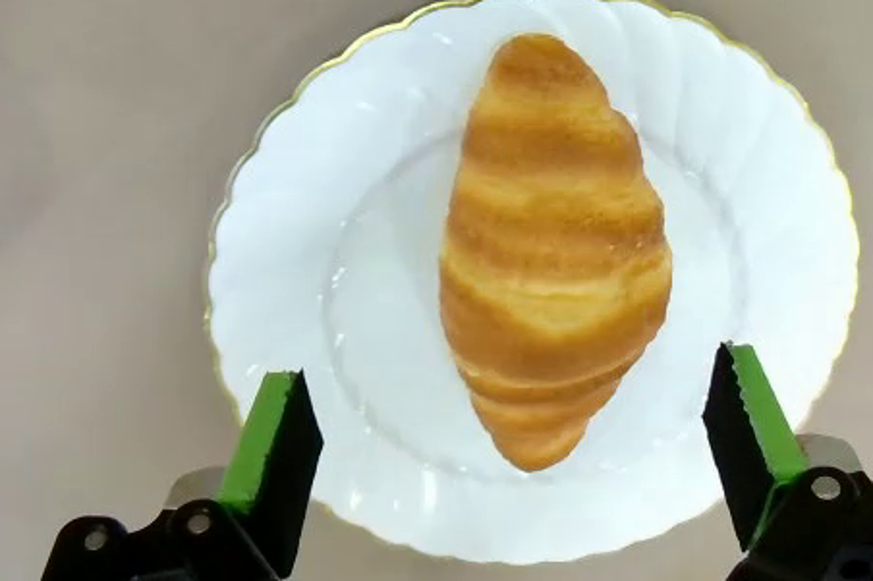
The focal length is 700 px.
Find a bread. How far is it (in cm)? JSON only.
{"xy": [557, 255], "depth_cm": 18.1}
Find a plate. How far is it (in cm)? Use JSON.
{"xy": [329, 222], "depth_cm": 21.7}
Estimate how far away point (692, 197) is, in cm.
21.5
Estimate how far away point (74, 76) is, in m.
0.21
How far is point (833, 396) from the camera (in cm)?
25.6
